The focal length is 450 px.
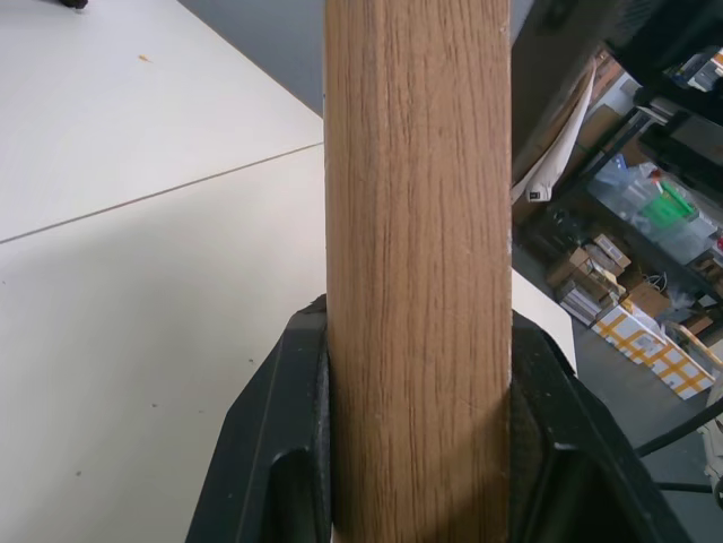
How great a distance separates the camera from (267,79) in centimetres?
61.5

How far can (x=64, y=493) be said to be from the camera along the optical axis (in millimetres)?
160

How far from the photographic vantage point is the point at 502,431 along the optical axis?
2.64 inches

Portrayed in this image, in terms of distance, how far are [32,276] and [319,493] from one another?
0.219 meters

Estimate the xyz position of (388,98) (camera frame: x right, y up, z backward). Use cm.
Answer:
(0.4, 2.7, -6.8)

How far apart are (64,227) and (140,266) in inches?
1.74

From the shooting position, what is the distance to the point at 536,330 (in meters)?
0.080

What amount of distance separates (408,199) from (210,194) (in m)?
0.307

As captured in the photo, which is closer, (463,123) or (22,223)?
(463,123)

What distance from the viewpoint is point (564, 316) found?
0.561 metres

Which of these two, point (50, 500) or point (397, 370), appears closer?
point (397, 370)

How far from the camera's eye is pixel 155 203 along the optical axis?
0.301 m

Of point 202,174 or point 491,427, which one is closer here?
point 491,427

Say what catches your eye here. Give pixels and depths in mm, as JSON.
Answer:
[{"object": "oak-grain rail", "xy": [419, 273], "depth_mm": 67}]

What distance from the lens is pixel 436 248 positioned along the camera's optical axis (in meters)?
0.067

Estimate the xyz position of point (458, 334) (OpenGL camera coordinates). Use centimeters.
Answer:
(1.5, -0.9, -6.7)

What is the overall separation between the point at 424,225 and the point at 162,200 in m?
0.285

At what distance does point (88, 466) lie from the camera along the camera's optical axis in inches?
6.70
